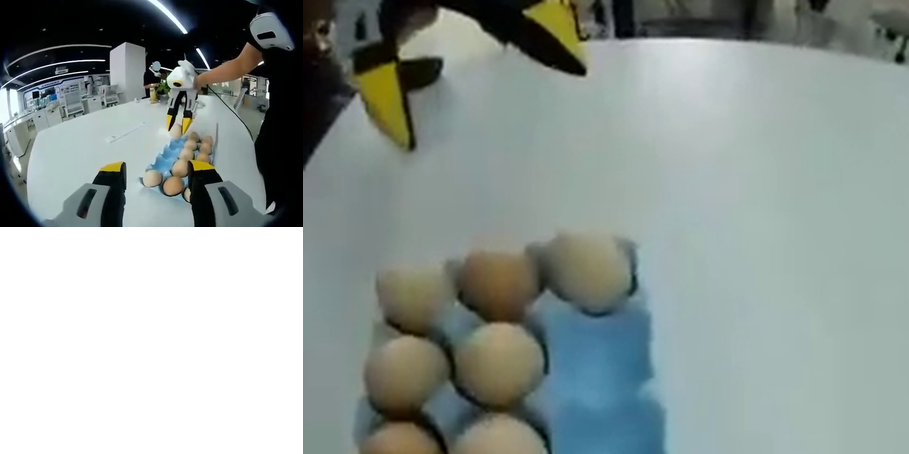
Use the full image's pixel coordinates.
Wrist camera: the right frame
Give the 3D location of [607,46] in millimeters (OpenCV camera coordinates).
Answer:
(-1, -224, 530)

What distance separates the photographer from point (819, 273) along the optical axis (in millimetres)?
263

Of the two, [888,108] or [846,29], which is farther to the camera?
[846,29]

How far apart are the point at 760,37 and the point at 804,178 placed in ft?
6.460

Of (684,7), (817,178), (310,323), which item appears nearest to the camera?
(310,323)

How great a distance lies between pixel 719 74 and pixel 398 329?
1.314ft

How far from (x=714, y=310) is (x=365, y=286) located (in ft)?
0.752

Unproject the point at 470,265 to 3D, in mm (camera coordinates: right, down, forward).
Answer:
(-68, 17, 223)

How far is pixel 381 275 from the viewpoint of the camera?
0.218 m

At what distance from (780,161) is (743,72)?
0.170 metres

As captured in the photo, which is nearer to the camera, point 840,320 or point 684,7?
point 840,320

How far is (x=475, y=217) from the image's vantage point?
12.50 inches

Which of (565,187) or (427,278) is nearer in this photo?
(427,278)

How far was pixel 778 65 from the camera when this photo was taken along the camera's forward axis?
486 millimetres

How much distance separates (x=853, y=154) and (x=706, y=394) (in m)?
0.270

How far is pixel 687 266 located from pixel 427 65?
0.412m

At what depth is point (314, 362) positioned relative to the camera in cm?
23.8

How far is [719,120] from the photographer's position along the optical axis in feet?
1.287

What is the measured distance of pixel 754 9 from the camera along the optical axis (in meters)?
1.590

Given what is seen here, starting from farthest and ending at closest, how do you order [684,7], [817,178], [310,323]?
[684,7] → [817,178] → [310,323]

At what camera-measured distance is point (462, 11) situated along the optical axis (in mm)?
245

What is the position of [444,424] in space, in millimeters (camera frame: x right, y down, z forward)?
(-70, 81, 171)

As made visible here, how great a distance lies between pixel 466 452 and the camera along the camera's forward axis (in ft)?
0.490
